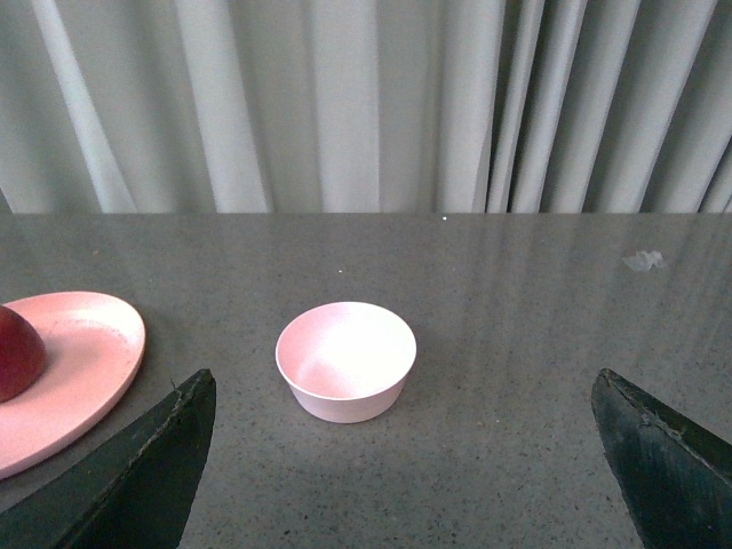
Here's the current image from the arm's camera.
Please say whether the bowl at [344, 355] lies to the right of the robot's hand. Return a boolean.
false
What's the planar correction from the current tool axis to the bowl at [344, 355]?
left 30 millimeters, down 217 millimeters
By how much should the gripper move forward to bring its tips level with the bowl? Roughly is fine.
273 millimeters
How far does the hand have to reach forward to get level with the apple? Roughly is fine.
235 millimeters
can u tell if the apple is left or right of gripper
left
